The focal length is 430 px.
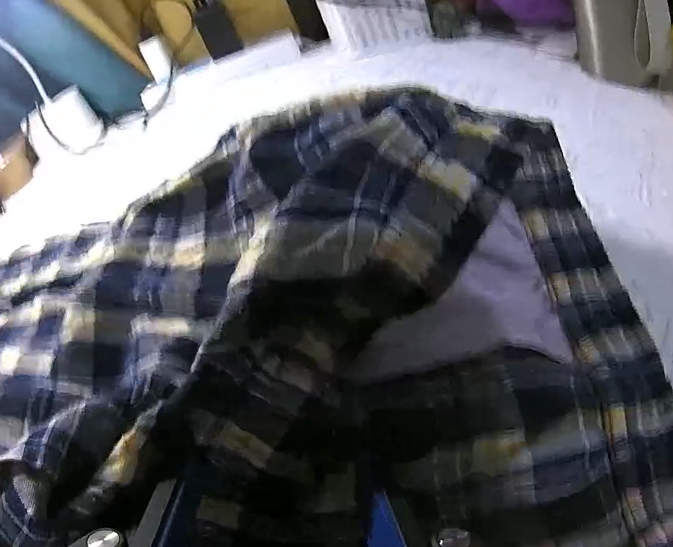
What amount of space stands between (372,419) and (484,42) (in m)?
0.37

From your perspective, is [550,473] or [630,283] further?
[630,283]

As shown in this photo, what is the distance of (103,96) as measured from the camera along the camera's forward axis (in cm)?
45.6

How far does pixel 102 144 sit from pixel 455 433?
48.9 cm

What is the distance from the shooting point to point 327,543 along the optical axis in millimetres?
100

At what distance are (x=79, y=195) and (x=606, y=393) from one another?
412 mm

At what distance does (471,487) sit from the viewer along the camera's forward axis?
0.10 metres

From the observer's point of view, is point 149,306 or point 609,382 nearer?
point 609,382

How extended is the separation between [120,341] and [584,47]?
0.36m

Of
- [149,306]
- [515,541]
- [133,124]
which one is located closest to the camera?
[515,541]

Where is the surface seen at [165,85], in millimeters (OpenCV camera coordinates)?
(-187, -227, 439)

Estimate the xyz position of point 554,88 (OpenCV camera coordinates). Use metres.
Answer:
(0.157, -0.137, 0.259)

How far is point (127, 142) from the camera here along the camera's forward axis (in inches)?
16.06

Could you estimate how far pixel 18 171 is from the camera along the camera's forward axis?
42.9cm

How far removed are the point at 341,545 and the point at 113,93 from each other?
1.793ft

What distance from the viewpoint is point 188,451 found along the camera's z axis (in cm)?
9.3

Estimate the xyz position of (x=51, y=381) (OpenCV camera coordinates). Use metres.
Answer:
(-0.115, 0.040, 0.142)

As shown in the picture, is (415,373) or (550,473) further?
(415,373)

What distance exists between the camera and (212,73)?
43.8 cm

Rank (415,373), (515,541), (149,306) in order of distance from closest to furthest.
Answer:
(515,541), (415,373), (149,306)

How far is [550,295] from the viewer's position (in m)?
0.13

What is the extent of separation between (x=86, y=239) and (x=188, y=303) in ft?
0.50

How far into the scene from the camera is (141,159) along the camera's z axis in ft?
1.17
